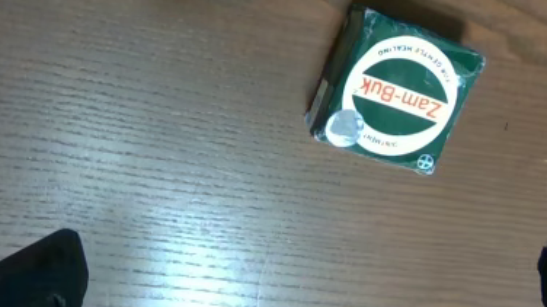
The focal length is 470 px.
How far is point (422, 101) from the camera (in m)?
0.21
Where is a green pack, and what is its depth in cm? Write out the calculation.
Pixel: (400, 74)
Opposite edges: (326, 66), (456, 118)
Apparent size = sqrt((456 - 326)**2 + (118 - 66)**2) = 140 px
True size ~ 6.5 cm
Distance = focal length * true size / apparent size = 470 * 6.5 / 140 = 21.8 cm
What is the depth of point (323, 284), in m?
0.26
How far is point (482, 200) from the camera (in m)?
0.27
